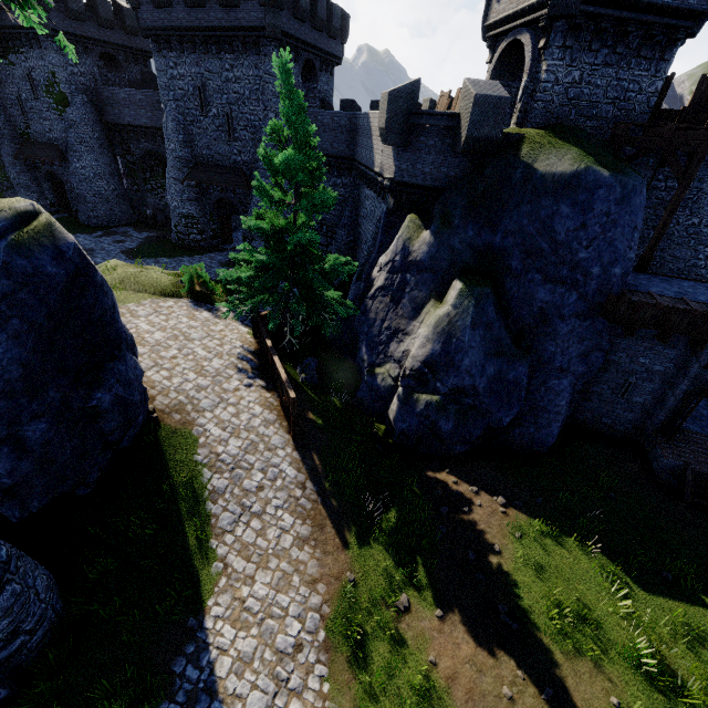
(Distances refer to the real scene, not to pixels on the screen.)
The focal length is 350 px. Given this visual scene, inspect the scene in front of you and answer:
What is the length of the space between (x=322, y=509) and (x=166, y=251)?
2674cm

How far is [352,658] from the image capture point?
322 inches

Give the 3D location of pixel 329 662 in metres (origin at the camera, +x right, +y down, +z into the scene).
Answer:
(-0.57, 7.01, 8.05)

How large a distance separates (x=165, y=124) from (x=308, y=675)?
3359 cm

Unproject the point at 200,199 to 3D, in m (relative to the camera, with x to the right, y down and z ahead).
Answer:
(-12.70, -12.79, 29.34)

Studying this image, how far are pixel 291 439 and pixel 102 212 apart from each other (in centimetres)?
3453

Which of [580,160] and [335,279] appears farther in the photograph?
[335,279]

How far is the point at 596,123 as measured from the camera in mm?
13742

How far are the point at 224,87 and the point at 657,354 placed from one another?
96.6ft

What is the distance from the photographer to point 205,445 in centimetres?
1119

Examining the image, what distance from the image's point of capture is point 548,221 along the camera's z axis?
1236cm

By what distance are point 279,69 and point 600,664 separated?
18354 mm

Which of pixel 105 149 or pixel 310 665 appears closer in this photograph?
pixel 310 665

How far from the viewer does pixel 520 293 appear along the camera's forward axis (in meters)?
12.8

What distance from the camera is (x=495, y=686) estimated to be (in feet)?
26.1

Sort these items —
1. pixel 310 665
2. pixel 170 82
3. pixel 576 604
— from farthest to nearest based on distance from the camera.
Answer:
pixel 170 82 > pixel 576 604 > pixel 310 665

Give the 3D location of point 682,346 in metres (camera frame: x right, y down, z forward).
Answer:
(11.44, -0.25, 12.34)

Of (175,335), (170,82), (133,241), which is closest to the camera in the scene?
(175,335)

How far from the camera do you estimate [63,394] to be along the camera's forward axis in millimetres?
6641

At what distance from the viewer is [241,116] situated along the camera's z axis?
24.9 meters

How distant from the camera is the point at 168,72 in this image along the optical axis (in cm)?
2522

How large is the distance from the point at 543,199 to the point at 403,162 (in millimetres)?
5909

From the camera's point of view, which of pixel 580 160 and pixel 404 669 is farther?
pixel 580 160
